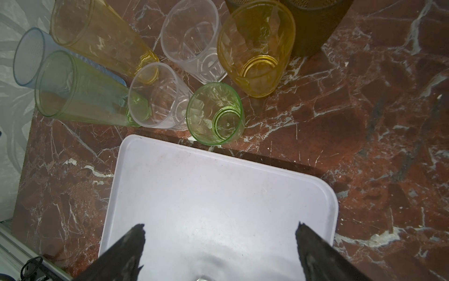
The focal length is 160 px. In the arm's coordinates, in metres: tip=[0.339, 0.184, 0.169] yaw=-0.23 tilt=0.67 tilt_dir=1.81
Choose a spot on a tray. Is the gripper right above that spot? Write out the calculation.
Tray: pixel (220, 209)
Where the gripper would land: (255, 190)
Error right in the image ≈ -0.056 m
Error up in the image ≈ -0.030 m
Image right, in the arm's axes = (cos(yaw), sin(yaw)) = (cos(-0.23), sin(-0.23)) = (0.974, -0.228)
Image up, in the arm's axes = (-sin(yaw), cos(yaw)) = (0.228, 0.974)
Move = error right × image right + error up × image up = -0.056 × (0.974, -0.228) + (-0.030) × (0.228, 0.974) = (-0.061, -0.016) m
New position = tip + move = (0.339, 0.184) + (-0.061, -0.016) = (0.278, 0.168) m
Distance to move = √((-0.061)² + (-0.016)²) = 0.063 m
Lined up (within 0.02 m)? 0.063 ≥ 0.02, so no
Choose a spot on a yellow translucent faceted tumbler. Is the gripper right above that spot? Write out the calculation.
Yellow translucent faceted tumbler: pixel (88, 28)
Where the gripper would land: (255, 190)
Error right in the image ≈ -0.181 m
Error up in the image ≈ 0.193 m
Image right, in the arm's axes = (cos(yaw), sin(yaw)) = (cos(-0.23), sin(-0.23)) = (0.974, -0.228)
Image up, in the arm's axes = (-sin(yaw), cos(yaw)) = (0.228, 0.974)
Move = error right × image right + error up × image up = -0.181 × (0.974, -0.228) + 0.193 × (0.228, 0.974) = (-0.132, 0.229) m
New position = tip + move = (0.339, 0.184) + (-0.132, 0.229) = (0.207, 0.413) m
Distance to move = √((-0.132)² + 0.229²) = 0.264 m
Lined up (within 0.02 m)? 0.264 ≥ 0.02, so no
